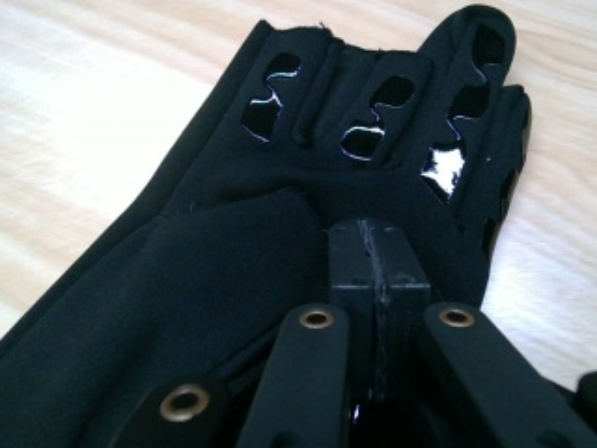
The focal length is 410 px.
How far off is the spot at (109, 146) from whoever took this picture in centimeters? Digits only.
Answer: 13.7
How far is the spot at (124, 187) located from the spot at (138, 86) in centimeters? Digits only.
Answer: 4.1
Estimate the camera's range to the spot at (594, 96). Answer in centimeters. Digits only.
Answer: 14.3
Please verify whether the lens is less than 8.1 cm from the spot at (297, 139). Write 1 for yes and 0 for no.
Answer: 0
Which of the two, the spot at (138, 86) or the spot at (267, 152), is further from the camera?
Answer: spot at (138, 86)
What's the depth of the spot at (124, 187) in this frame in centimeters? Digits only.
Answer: 13.0
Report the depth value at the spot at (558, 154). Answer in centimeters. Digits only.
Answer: 13.3
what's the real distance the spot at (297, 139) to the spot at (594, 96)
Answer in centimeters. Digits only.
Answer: 11.6
